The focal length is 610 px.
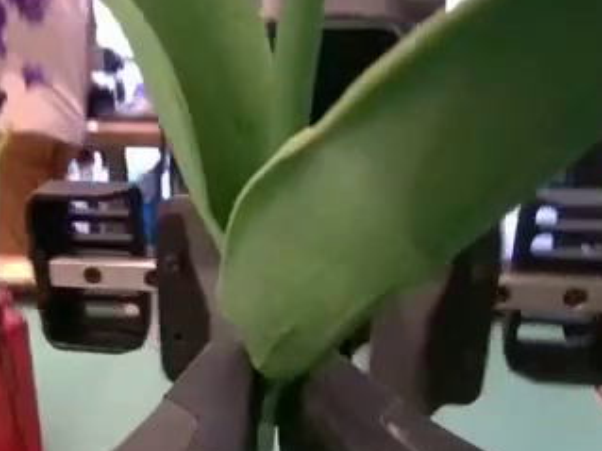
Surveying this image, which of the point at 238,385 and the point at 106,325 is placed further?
the point at 106,325

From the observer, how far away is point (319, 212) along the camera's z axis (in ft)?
0.26

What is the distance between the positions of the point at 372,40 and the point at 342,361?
11.2cm

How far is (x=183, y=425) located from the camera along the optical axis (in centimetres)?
6.6

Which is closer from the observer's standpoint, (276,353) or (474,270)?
(276,353)

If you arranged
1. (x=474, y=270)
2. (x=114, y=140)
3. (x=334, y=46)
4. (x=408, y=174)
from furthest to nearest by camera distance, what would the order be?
(x=114, y=140) → (x=334, y=46) → (x=474, y=270) → (x=408, y=174)

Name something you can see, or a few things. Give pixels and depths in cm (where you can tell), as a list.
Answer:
- broad leaves [429,127]: 7.0 cm
- green stem [265,440]

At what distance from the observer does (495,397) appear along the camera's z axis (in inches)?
21.39

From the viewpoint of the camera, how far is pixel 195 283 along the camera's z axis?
0.604 ft

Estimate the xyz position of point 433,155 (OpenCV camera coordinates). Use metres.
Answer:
(0.014, -0.008, 0.071)

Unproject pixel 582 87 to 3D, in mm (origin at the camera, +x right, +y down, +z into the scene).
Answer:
(28, -14, 66)

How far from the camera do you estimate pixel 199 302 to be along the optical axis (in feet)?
0.61

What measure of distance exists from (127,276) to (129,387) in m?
0.36

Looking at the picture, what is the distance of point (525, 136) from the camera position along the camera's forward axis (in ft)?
0.23

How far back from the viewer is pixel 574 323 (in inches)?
7.41

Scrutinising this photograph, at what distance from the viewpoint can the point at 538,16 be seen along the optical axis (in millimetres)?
63

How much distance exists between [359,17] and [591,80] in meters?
0.12
